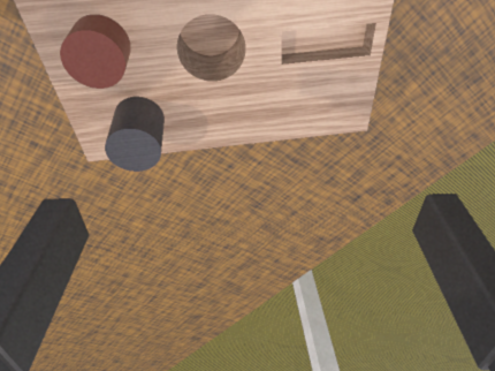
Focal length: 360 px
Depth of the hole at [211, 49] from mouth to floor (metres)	0.035
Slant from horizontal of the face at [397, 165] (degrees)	0
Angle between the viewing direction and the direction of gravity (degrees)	44
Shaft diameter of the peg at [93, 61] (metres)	0.029
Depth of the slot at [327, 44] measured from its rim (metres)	0.013
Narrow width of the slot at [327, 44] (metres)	0.019
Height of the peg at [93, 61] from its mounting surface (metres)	0.021
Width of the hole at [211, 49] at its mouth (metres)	0.037
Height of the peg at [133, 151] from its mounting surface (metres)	0.033
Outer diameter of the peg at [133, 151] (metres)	0.029
